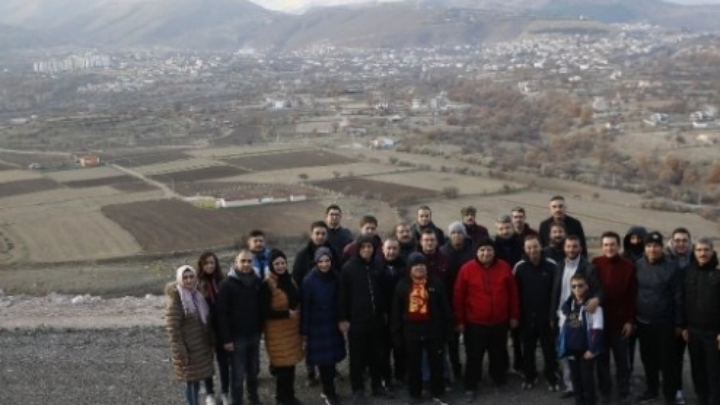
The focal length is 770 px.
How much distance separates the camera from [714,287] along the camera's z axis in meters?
5.77

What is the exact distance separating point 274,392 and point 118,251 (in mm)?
29371

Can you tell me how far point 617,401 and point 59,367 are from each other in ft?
17.7

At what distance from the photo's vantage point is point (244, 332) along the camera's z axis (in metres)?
6.51

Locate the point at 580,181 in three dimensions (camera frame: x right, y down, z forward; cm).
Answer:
(1378, -132, 4747)

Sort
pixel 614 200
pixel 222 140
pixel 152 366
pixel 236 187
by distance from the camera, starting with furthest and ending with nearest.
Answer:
pixel 222 140 → pixel 236 187 → pixel 614 200 → pixel 152 366

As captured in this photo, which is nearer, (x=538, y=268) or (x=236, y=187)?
(x=538, y=268)

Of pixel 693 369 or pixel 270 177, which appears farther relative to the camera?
pixel 270 177

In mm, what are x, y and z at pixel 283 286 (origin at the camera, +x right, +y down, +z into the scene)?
(-649, 715, 6627)

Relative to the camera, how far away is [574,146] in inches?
2392

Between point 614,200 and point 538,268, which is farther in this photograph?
point 614,200

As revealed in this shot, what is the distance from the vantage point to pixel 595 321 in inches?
244

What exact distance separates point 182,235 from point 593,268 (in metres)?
32.8

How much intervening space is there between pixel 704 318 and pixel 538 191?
1538 inches

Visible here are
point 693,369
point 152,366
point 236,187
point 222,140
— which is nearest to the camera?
point 693,369

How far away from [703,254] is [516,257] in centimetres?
180

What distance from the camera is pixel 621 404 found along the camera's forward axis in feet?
20.8

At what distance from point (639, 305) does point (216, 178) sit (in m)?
48.6

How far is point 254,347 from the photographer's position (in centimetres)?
664

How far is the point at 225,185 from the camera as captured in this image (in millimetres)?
50312

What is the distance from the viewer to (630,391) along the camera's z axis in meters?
6.58

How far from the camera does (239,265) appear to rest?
6408 millimetres

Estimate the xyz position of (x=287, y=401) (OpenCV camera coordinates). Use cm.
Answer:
(-62, 171, 668)
